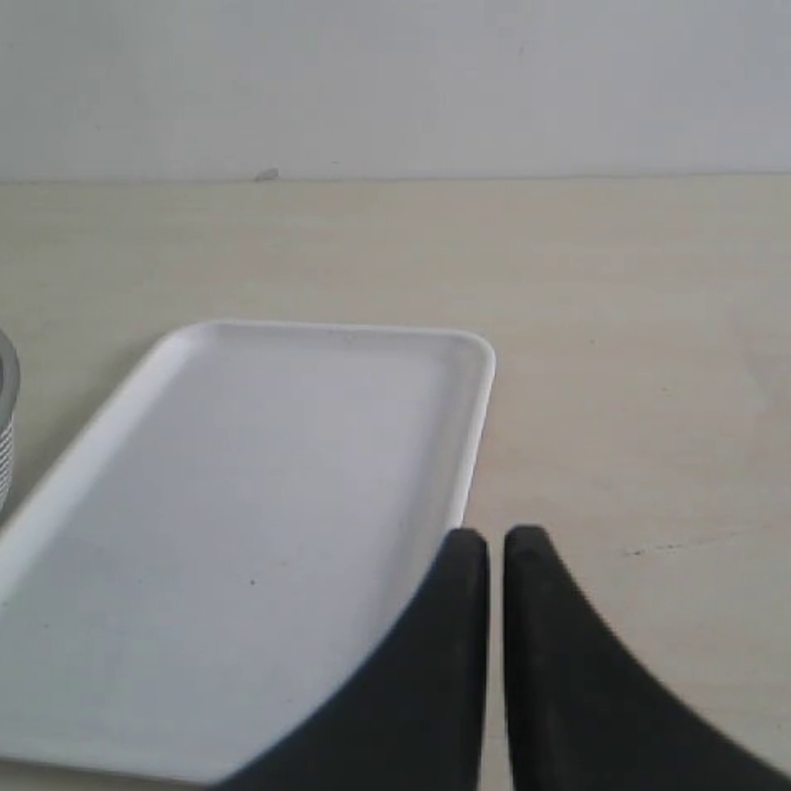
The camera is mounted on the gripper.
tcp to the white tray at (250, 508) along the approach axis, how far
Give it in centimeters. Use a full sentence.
The gripper's remaining advance to be level with the white tray at (250, 508) is 23.6 cm.
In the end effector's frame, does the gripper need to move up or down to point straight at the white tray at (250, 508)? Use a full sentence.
For pointing at the white tray at (250, 508), the required vertical shift in the tool frame is down.
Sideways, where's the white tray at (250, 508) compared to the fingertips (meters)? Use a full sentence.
With respect to the gripper tips, the lateral displacement of the white tray at (250, 508) is 0.114 m left.
